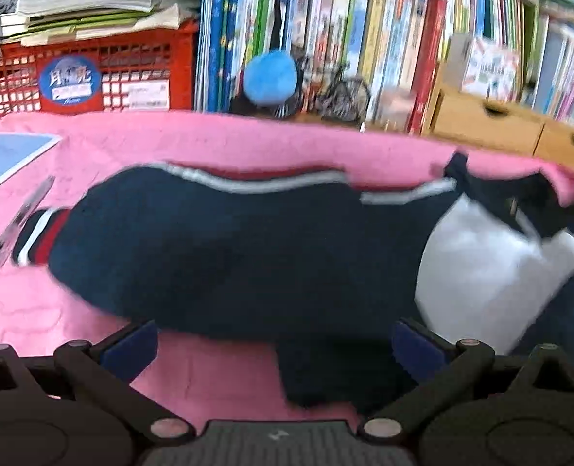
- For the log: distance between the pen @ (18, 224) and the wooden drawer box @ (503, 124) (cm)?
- 67.1cm.
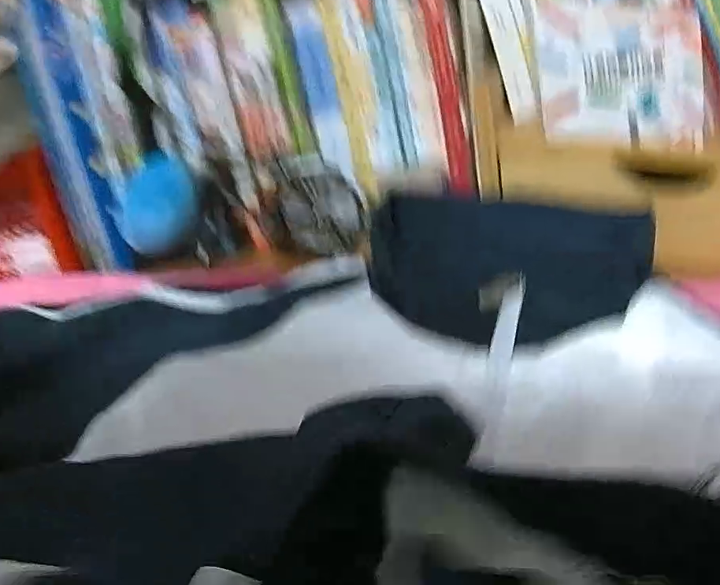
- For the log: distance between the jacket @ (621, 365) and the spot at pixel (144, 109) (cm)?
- 39.1cm.
